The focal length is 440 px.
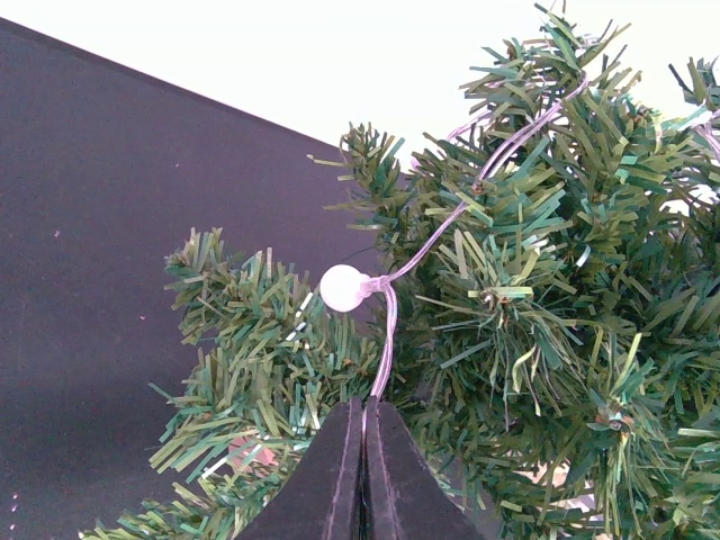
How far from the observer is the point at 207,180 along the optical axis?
0.420 meters

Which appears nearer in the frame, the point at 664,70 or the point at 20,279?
the point at 20,279

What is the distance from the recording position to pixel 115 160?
0.365 meters

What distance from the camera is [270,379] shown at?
171mm

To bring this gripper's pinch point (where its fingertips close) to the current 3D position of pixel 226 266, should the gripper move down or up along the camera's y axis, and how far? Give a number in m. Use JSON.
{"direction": "up", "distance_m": 0.036}

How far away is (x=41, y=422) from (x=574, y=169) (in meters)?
0.300

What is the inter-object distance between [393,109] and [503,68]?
0.461 meters

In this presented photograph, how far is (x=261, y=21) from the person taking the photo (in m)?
0.440

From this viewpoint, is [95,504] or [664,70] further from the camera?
[664,70]

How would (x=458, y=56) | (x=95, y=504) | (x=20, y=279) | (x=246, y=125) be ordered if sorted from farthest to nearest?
1. (x=458, y=56)
2. (x=246, y=125)
3. (x=20, y=279)
4. (x=95, y=504)

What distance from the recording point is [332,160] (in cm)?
57.7

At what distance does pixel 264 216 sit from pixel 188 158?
0.295 ft

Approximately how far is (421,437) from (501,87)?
144mm

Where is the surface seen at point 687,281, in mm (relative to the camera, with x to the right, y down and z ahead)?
(108, 3, 144)

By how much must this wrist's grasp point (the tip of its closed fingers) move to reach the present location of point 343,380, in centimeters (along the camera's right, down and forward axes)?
(-0.8, 1.1, 8.6)

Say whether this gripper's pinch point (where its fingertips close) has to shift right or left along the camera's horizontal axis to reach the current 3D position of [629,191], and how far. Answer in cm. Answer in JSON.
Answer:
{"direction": "right", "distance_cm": 7.8}

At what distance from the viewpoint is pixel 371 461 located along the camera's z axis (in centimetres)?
6.6

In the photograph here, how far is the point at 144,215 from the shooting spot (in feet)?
1.174

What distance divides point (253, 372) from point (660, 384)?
0.445ft

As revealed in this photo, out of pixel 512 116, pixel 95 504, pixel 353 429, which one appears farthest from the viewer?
pixel 95 504

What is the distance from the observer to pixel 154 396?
0.297m

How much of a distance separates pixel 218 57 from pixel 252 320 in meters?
0.409

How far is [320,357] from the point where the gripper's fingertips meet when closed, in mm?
77

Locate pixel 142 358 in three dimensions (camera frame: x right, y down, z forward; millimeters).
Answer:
(-152, 59, 304)

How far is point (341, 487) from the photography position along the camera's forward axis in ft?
0.192

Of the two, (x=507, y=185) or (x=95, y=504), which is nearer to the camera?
(x=507, y=185)

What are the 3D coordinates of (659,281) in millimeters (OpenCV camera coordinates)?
(102, 3, 149)
